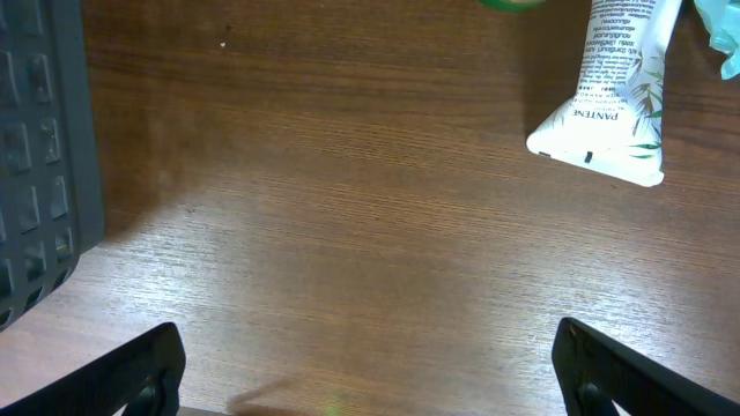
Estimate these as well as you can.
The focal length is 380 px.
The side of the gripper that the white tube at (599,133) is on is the right.
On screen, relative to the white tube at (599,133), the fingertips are lower.
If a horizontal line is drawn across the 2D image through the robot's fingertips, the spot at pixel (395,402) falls below it.
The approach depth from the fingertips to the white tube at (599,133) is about 13 cm.
